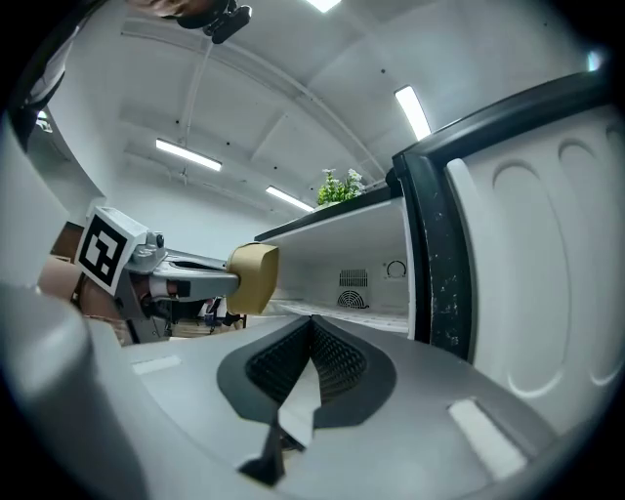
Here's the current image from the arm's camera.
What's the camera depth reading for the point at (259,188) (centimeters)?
352
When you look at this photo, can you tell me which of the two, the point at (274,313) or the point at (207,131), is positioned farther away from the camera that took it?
point at (207,131)
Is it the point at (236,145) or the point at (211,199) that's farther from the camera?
point at (211,199)
